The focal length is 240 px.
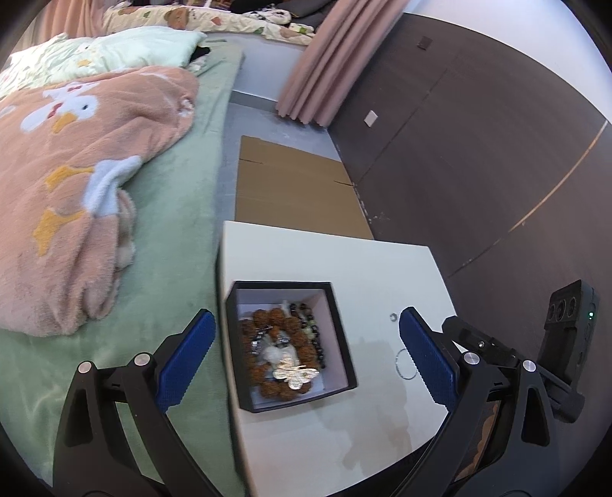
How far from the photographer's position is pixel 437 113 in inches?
32.89

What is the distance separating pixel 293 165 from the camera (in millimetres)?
1257

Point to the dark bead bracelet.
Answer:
(311, 332)

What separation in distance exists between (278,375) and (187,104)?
0.502 m

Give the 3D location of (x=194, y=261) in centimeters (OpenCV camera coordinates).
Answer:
(-13.4, 2.0, 25.9)

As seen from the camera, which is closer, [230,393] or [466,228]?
[230,393]

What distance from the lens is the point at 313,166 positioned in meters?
1.339

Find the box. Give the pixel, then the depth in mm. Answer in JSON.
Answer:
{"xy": [340, 336], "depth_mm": 224}

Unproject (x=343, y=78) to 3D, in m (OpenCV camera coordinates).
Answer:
(0.252, -1.135, 1.299)

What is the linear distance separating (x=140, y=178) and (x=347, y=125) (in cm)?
150.8

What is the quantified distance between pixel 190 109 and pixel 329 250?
0.396 m

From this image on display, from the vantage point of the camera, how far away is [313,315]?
0.860 feet

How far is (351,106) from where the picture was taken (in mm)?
1454

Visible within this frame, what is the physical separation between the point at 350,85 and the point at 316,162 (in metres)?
0.665

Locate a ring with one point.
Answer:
(393, 316)

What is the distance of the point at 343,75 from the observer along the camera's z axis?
4.213 ft

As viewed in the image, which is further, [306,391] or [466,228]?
[466,228]

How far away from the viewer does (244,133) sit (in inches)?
49.15

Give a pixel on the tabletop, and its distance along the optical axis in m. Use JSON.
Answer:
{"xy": [344, 263], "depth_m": 0.359}

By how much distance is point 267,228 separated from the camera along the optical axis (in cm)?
33.1

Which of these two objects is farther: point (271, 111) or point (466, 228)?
point (271, 111)
